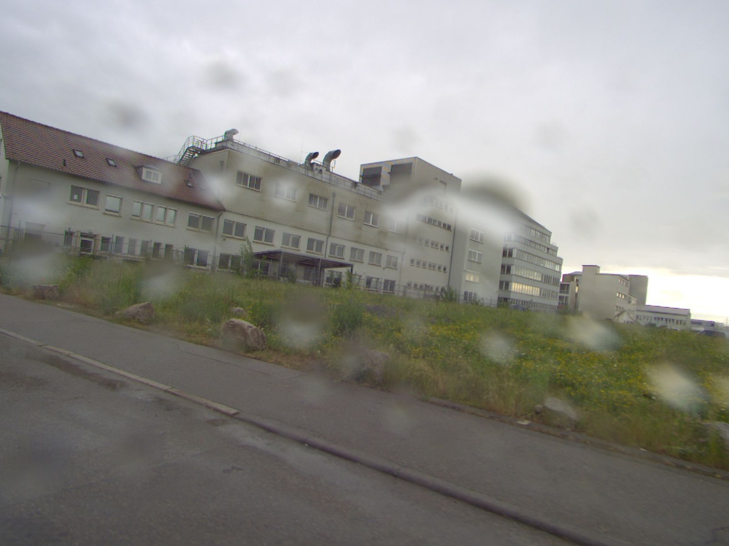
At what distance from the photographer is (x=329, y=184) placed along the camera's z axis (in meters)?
52.9

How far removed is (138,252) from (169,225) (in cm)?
355

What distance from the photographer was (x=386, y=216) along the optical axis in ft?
199

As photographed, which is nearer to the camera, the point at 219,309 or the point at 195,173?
the point at 219,309

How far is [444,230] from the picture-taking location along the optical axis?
71018 millimetres

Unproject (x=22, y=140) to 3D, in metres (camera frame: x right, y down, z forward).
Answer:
(-24.92, -9.26, 33.31)

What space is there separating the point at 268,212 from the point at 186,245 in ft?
30.4

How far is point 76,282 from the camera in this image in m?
14.5

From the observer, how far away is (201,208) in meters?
41.8

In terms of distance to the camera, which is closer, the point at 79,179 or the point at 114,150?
the point at 79,179

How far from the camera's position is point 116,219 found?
3673 cm

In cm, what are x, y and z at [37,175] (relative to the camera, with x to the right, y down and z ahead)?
(-2349, -673, 3280)

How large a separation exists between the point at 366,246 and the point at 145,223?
27.4 metres

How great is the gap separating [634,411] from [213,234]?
135 ft

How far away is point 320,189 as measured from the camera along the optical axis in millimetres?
51983

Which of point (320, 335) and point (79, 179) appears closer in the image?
point (320, 335)

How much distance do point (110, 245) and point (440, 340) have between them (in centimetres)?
3503

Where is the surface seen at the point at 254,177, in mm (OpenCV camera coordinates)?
(-11088, -9303, 45749)

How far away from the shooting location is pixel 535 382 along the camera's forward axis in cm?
648

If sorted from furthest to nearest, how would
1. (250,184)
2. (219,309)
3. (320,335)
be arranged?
(250,184), (219,309), (320,335)

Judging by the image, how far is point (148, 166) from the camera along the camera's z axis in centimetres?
3941

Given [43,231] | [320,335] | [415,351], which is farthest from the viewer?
[43,231]

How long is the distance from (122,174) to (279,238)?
15767 millimetres
